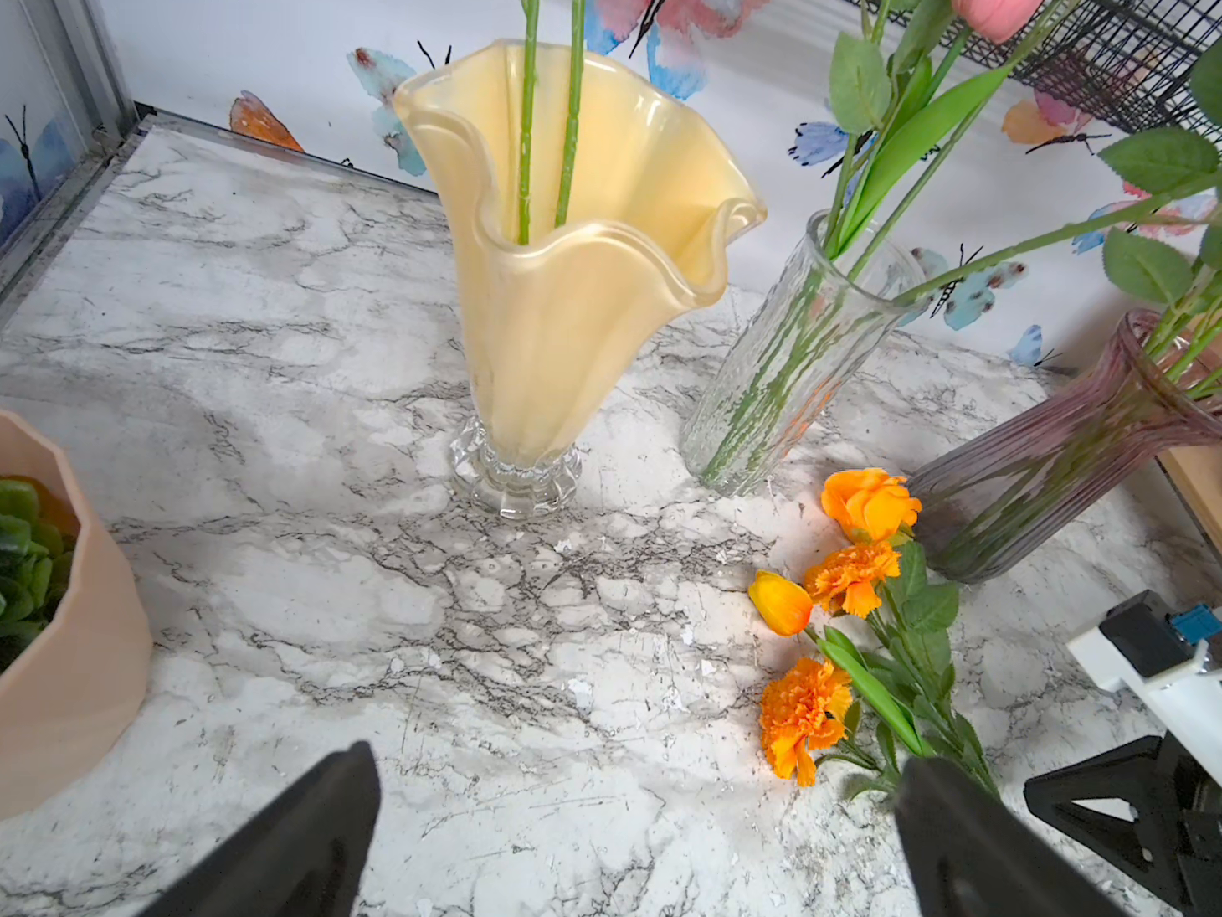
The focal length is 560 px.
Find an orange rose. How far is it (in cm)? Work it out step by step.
Pixel: (870, 502)
Endpoints: (848, 470), (893, 537)
Apparent size = √((893 − 848)² + (537 − 470)²) = 81 px
Actual size ≈ 5.8 cm
Distance from the camera = focal length × actual size / apparent size = 560 × 5.8 / 81 = 40.1 cm
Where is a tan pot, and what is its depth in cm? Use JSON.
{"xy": [61, 705], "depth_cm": 19.6}
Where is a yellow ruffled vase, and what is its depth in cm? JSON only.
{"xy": [569, 300], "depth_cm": 21.2}
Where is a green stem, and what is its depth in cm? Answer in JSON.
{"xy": [574, 101], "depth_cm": 24.7}
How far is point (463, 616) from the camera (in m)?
0.335
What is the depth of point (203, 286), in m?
0.386
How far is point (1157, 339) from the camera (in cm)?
31.9
